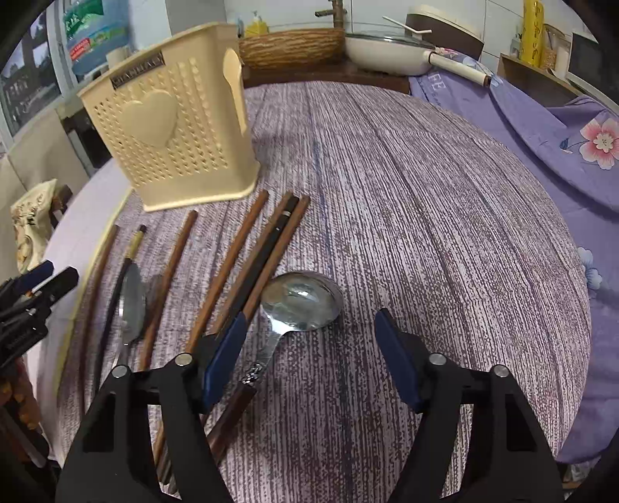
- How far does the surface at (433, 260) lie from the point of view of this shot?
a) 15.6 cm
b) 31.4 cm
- a
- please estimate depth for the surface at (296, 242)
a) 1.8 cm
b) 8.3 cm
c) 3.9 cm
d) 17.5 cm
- d
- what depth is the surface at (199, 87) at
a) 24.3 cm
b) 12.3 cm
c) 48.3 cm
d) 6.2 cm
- b
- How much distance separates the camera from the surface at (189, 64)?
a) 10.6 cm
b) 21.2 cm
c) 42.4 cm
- a
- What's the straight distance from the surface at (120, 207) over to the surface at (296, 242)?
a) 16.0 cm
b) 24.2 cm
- b
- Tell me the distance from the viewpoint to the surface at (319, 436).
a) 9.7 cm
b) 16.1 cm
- a
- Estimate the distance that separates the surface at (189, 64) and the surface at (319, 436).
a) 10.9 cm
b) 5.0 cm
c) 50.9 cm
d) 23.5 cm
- d
